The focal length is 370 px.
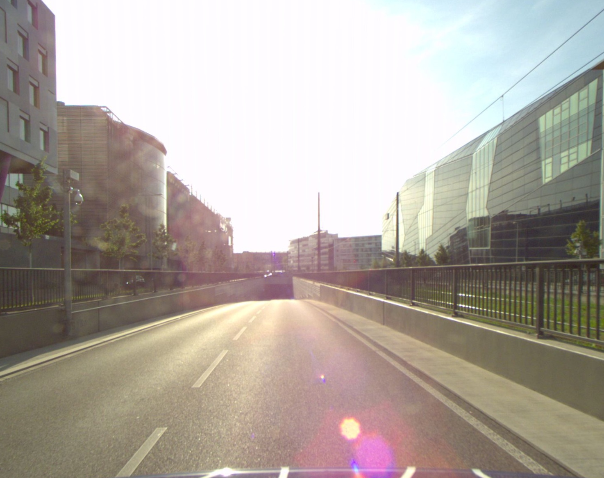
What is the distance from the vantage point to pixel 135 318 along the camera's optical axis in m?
14.1

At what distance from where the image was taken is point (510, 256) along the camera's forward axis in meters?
58.6

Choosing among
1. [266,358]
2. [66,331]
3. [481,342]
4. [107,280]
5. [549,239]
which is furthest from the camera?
[549,239]

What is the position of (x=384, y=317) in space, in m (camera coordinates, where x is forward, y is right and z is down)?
(11.65, 2.54, 2.51)

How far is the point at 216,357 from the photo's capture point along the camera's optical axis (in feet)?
26.0

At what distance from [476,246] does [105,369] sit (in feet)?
232

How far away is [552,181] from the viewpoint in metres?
50.6

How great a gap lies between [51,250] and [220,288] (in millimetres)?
18129

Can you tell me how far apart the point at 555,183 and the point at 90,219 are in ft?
195

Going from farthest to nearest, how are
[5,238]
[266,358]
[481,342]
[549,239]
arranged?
[549,239] > [5,238] > [266,358] > [481,342]

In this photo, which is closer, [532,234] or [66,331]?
[66,331]

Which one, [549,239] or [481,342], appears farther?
[549,239]

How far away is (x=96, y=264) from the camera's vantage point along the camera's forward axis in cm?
4700

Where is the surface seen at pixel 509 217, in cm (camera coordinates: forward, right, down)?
(5907, 3137, -284)

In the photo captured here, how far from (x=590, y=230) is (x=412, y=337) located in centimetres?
3904

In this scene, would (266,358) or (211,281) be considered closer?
(266,358)

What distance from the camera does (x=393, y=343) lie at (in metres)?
9.07

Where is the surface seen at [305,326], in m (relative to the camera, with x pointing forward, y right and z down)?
(13.14, 0.09, 3.19)

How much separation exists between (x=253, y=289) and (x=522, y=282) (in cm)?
6486

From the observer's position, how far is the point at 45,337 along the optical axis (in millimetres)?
8651

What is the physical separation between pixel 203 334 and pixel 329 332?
4051 millimetres

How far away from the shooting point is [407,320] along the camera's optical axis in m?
9.47

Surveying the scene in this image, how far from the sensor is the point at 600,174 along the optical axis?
1694 inches
